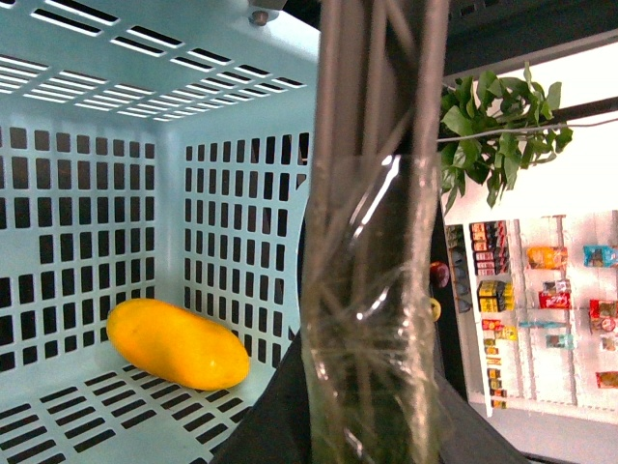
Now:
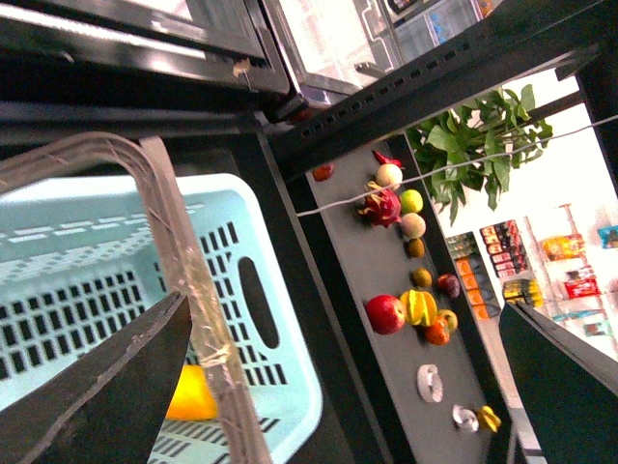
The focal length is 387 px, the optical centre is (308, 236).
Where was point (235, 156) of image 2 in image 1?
hidden
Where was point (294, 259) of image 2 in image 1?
hidden
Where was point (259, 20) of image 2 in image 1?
out of view
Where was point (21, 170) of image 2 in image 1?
out of view
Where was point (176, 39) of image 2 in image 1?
out of view
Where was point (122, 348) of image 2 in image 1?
on the gripper
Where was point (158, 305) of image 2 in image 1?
on the gripper
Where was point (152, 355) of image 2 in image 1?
on the gripper
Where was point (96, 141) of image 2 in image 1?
out of view
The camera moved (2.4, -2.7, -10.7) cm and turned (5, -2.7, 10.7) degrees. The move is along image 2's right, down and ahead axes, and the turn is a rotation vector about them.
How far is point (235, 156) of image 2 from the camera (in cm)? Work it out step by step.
Match in image 1: hidden, so can't triangulate
Depth ~ 70.8 cm
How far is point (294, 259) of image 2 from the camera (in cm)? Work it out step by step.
Match in image 1: hidden, so can't triangulate
Depth ~ 70.0 cm
